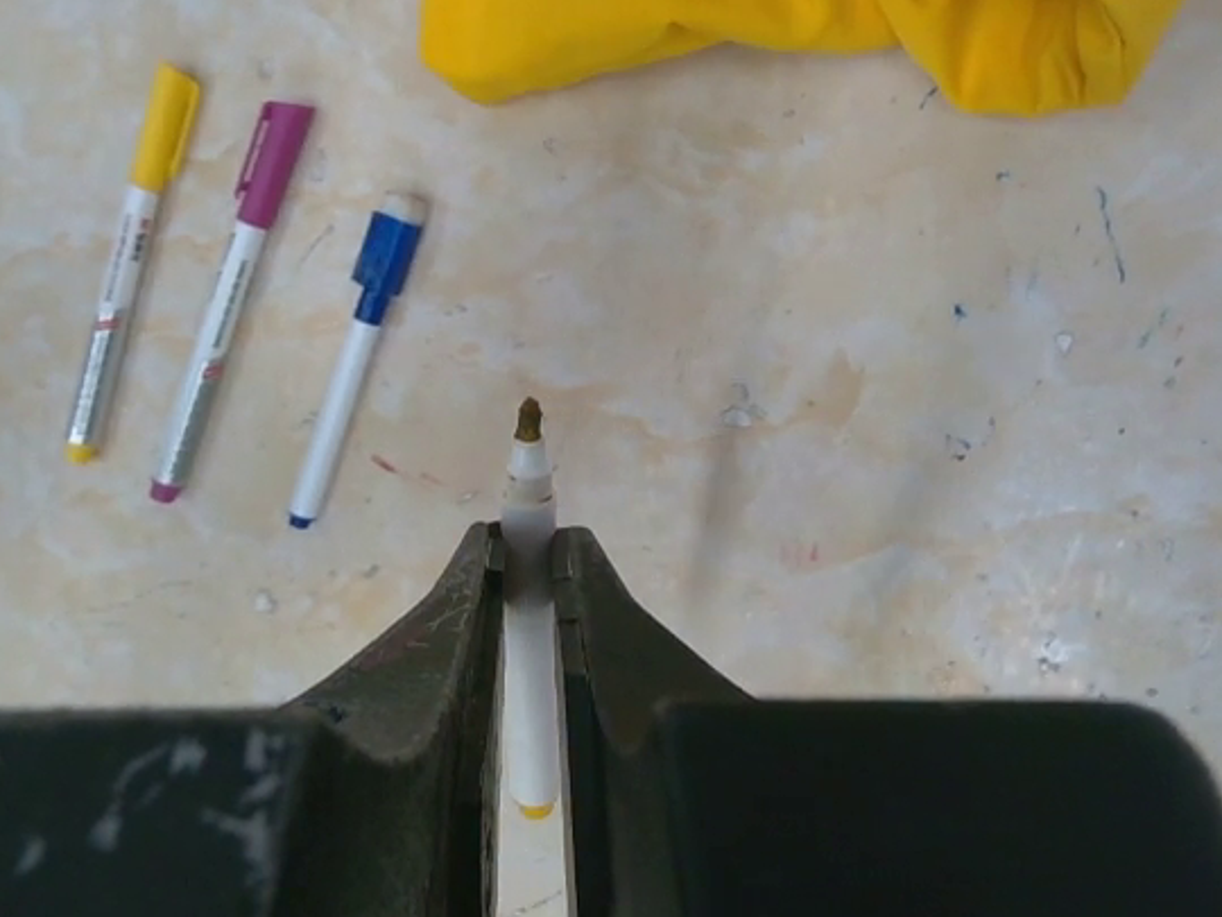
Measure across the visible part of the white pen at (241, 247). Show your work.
Real size ~ 13.9 cm
Opposite edges: (157, 501), (290, 104)
Apparent size = sqrt((290 - 157)**2 + (501 - 104)**2) = 419 px
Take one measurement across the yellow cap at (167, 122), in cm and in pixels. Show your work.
Real size ~ 4.0 cm
Opposite edges: (150, 191), (181, 72)
Apparent size = sqrt((181 - 150)**2 + (191 - 72)**2) = 123 px
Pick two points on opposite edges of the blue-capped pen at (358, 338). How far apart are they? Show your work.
Real size ~ 10.9 cm
Opposite edges: (296, 525), (406, 195)
Apparent size = sqrt((406 - 296)**2 + (525 - 195)**2) = 348 px
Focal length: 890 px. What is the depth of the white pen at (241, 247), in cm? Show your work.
Distance from the camera = focal length * real size / apparent size = 890 * 13.9 / 419 = 29.5 cm
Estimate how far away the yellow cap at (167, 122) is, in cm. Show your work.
Distance from the camera = focal length * real size / apparent size = 890 * 4.0 / 123 = 28.9 cm
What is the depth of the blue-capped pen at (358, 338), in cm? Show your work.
Distance from the camera = focal length * real size / apparent size = 890 * 10.9 / 348 = 27.9 cm
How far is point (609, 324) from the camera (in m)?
0.258
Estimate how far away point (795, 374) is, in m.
0.242
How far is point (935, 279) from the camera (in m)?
0.230
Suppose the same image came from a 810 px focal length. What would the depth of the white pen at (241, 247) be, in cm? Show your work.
Distance from the camera = focal length * real size / apparent size = 810 * 13.9 / 419 = 26.9 cm
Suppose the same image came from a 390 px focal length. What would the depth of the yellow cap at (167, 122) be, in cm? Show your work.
Distance from the camera = focal length * real size / apparent size = 390 * 4.0 / 123 = 12.7 cm
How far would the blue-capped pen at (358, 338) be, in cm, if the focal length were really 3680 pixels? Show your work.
Distance from the camera = focal length * real size / apparent size = 3680 * 10.9 / 348 = 115.3 cm
